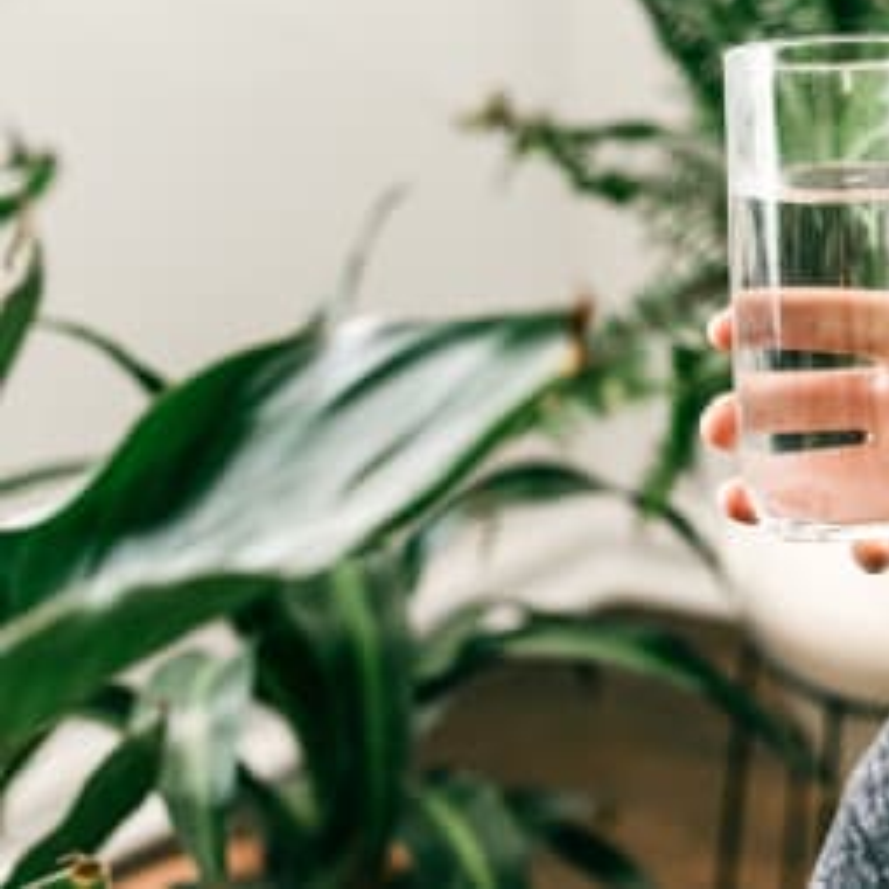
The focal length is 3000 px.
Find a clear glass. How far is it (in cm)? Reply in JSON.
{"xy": [845, 285], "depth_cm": 84.8}
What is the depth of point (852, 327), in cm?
85.3
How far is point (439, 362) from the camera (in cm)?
124.8
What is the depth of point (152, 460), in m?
1.182
